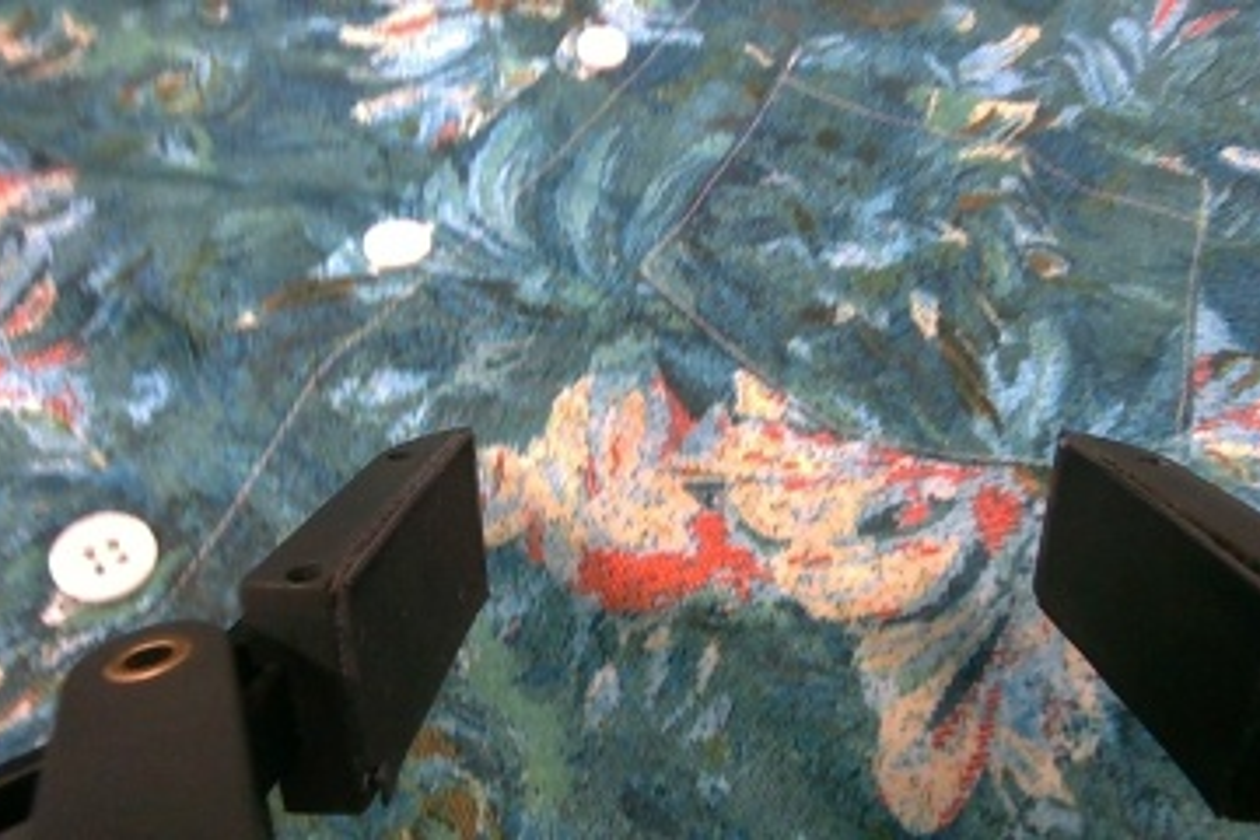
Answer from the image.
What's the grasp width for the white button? It's about 1.7 cm across.
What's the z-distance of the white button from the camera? That's 12.1 cm.
